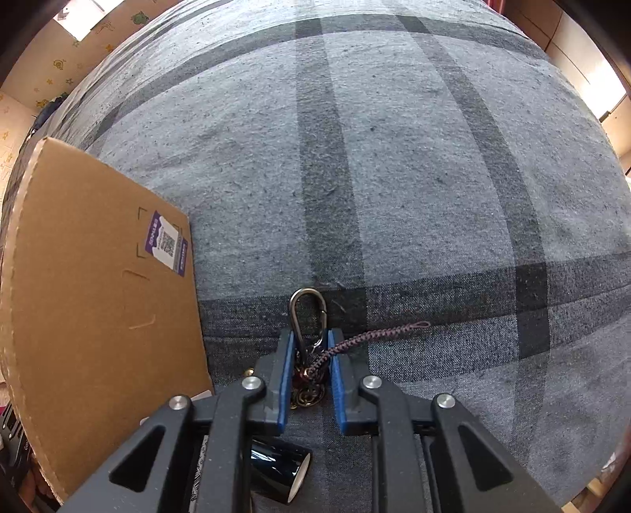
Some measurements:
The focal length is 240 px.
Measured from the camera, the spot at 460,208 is 4.4 inches away.
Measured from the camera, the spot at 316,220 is 5.0 inches away.
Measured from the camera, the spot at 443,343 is 4.2 inches away.
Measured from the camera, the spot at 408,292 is 4.5 inches away.
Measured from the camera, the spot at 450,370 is 4.1 inches away.
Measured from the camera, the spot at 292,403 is 4.7 inches away.
